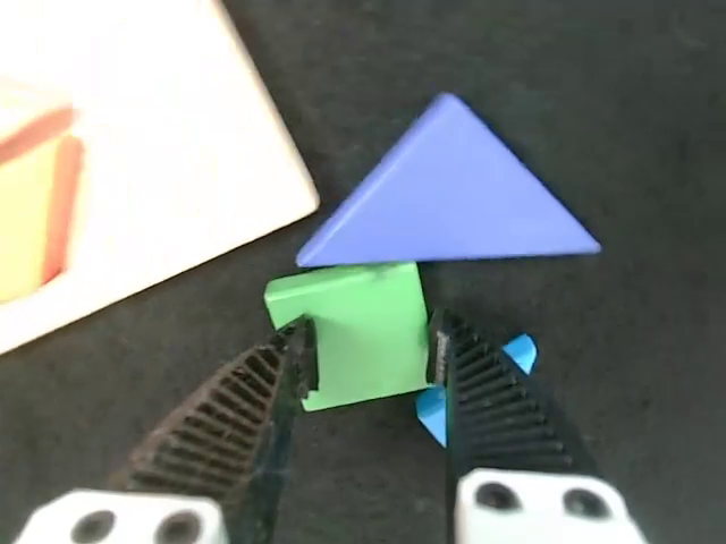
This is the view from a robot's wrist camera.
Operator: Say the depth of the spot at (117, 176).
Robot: 0.113 m
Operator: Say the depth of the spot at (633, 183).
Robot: 0.121 m
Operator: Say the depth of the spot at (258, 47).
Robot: 0.105 m
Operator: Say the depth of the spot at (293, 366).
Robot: 0.112 m
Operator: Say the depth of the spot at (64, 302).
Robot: 0.124 m
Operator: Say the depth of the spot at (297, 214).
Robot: 0.117 m
